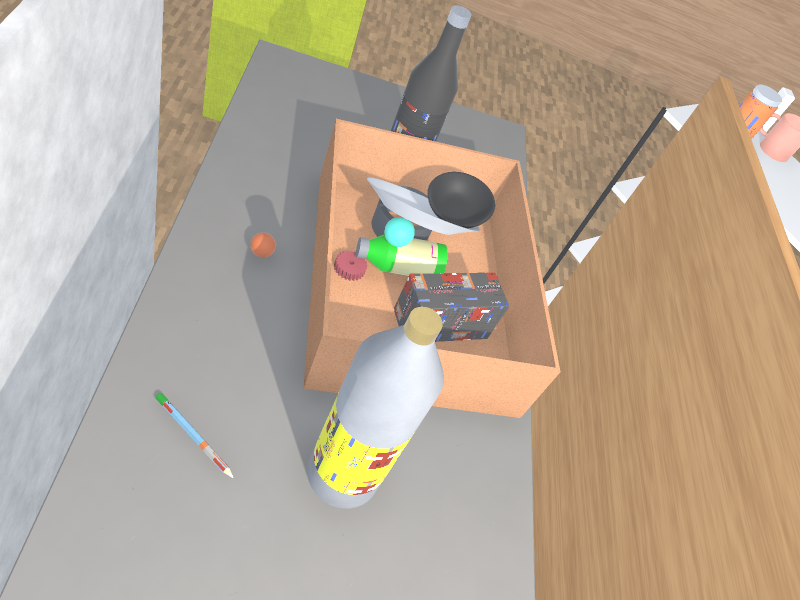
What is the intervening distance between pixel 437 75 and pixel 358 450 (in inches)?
23.39

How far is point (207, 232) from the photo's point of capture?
0.995 m

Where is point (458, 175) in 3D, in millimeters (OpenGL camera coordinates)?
(89, 190, -1061)

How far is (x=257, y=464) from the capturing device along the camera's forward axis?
80.5 centimetres

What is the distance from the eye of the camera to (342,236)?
1063mm

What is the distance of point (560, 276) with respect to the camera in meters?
2.571

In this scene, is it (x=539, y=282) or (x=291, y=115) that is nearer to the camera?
(x=539, y=282)

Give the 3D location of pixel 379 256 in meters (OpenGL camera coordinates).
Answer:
(-0.030, 0.063, -1.006)

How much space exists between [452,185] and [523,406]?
0.356 metres

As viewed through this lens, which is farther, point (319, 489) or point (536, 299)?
point (536, 299)

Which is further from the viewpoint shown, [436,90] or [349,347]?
[436,90]

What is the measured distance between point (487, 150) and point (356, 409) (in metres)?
0.791

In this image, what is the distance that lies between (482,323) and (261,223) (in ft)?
1.174

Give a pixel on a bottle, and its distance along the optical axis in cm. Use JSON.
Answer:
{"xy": [404, 256], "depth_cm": 100.7}

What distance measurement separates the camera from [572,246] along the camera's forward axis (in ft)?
7.350

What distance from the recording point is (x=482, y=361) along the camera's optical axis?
2.768 ft

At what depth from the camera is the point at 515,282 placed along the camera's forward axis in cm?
103.6

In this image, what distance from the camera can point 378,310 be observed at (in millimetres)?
994
